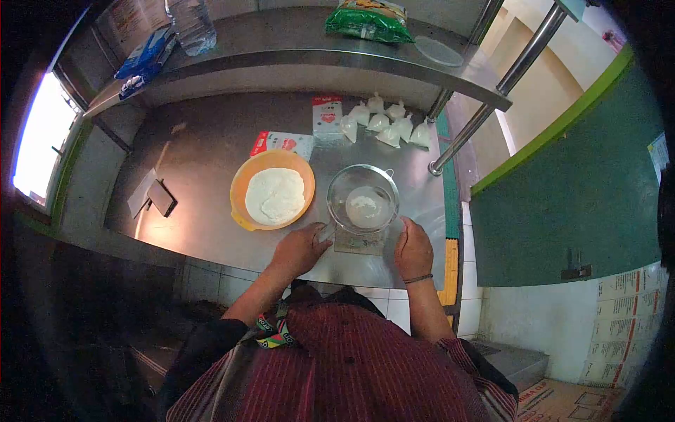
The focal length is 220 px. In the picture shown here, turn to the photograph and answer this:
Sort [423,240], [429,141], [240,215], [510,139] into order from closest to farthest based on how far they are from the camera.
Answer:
[423,240]
[240,215]
[429,141]
[510,139]

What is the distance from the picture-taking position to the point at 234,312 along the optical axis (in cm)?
35.4

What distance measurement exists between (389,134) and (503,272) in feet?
4.073

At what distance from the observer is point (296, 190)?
2.034ft

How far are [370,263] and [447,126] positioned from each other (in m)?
1.877

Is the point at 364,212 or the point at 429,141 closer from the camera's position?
the point at 364,212

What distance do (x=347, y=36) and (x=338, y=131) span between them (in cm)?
38.1

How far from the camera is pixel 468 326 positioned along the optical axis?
1216 mm

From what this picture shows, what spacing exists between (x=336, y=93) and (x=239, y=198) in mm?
528

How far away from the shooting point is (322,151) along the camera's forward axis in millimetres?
676

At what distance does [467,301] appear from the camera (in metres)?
1.312

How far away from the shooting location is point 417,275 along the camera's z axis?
1.365 ft

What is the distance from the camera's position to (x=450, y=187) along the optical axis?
1.579m

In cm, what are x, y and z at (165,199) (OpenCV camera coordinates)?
(-64.9, -6.5, 57.8)

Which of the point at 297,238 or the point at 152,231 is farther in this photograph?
the point at 152,231

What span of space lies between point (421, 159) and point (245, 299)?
0.686m

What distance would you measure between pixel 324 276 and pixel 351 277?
2.86 inches

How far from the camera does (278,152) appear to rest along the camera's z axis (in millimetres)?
555

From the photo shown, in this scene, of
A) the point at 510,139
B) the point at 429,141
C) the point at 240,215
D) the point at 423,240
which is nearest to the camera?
the point at 423,240

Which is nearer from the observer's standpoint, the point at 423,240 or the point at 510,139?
the point at 423,240

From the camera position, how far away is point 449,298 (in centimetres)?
133.0

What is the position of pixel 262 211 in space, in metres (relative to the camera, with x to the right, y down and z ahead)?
(-0.226, -0.015, 0.566)

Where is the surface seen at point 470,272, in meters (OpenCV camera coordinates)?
(0.934, 0.415, 1.380)
